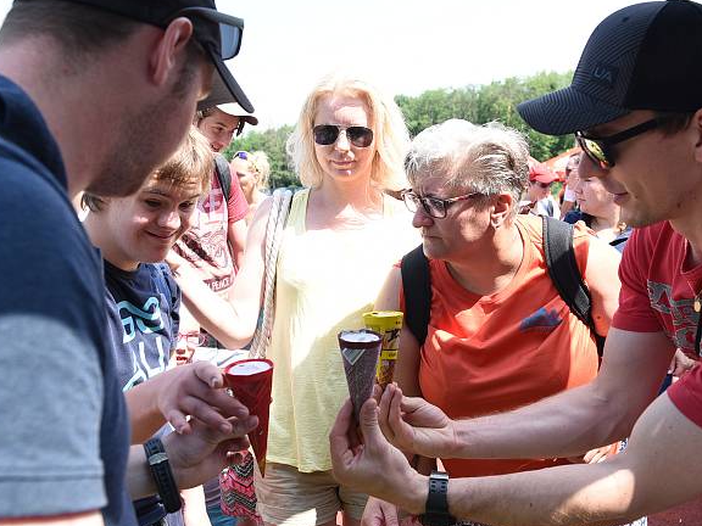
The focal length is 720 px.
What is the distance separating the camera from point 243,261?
12.6 feet

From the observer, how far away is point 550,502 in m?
2.10

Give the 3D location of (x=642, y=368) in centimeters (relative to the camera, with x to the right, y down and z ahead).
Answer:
(111, 40, 267)

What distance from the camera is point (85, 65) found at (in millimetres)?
1215

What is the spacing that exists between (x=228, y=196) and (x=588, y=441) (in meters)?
3.35

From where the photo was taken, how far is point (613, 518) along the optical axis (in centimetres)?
206

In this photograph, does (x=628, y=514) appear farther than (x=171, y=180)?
No

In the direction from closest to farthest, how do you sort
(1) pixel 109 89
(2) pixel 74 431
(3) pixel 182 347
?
(2) pixel 74 431 → (1) pixel 109 89 → (3) pixel 182 347

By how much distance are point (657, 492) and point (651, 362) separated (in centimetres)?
79

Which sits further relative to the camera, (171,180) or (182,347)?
(182,347)

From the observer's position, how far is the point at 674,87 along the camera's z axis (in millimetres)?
2039

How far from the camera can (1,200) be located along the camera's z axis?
2.86 feet

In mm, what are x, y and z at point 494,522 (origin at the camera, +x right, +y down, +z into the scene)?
(445, 808, 2209)

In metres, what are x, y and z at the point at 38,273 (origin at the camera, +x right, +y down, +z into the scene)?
(-0.37, 0.01, 0.87)

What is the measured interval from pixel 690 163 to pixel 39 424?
1937mm

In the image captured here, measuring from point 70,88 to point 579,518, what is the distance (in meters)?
1.77

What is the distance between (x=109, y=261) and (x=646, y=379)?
6.70 ft

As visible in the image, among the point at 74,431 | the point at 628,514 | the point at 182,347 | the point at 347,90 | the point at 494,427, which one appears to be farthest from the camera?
the point at 347,90

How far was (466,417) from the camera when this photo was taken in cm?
307

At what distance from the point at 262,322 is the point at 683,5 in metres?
2.44

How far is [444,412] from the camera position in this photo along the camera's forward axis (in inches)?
121

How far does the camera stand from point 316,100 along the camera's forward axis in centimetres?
389

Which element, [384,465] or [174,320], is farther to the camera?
[174,320]
